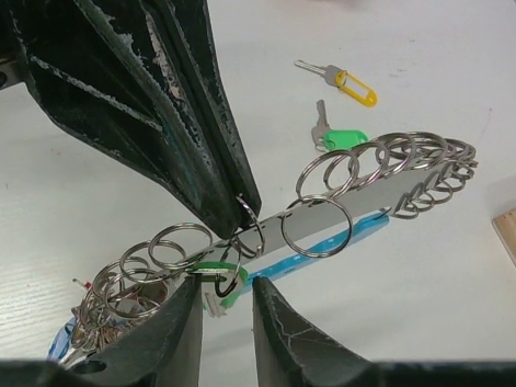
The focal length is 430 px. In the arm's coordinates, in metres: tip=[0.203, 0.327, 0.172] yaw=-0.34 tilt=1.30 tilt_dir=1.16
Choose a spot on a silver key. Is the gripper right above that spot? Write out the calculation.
Silver key: at (332, 70)
Spot straight below the gripper: (227, 284)
Offset right in the picture: about 0.146 m
Offset up in the picture: about 0.275 m
Picture right, in the arm's axes = (cos(yaw), sin(yaw)) = (cos(-0.34), sin(-0.34)) = (0.943, -0.333)
Picture up, in the arm's axes = (-sin(yaw), cos(yaw)) = (0.333, 0.943)
Move = offset right * picture right + offset up * picture up = 0.146 * (0.943, -0.333) + 0.275 * (0.333, 0.943) = (0.229, 0.211) m
New position = tip + move = (0.203, 0.327) + (0.229, 0.211) = (0.432, 0.538) m
Length of the move = sqrt(0.229^2 + 0.211^2) = 0.311 m
Lined up (within 0.02 m)? 0.311 >= 0.02, so no
